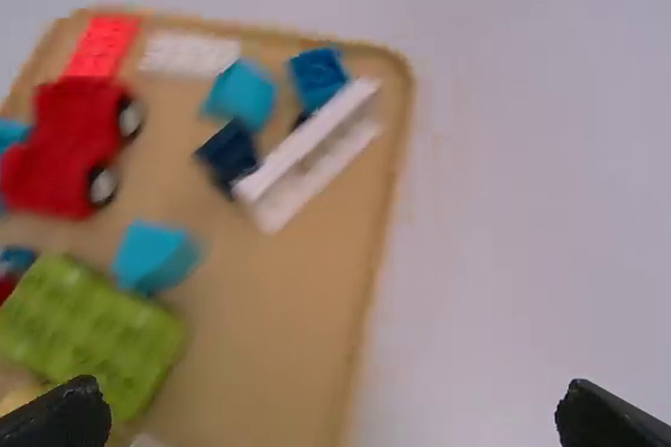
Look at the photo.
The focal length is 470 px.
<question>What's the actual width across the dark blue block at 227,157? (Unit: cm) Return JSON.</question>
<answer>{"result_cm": 3.3}</answer>
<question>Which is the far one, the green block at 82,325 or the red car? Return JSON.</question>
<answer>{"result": "red car"}</answer>
